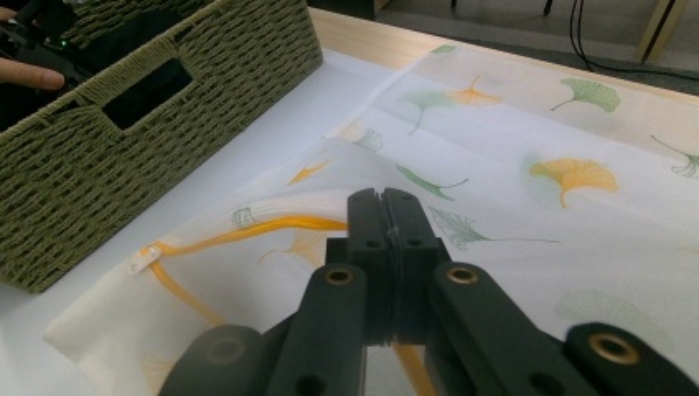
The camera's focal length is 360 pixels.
Please determine how far apart the bag at 534,124 and the spot at 122,253 are. (in inches)
Answer:
About 15.3 inches.
Would the bag at 534,124 be more than 7 inches from the camera in this shot?
Answer:
Yes.
Where along the depth axis is the spot at 175,207, counting from the camera in inches?
Answer:
About 13.8 inches.
How far off is the spot at 365,124 from whoever took this picture in inches?
Answer:
About 14.1 inches.
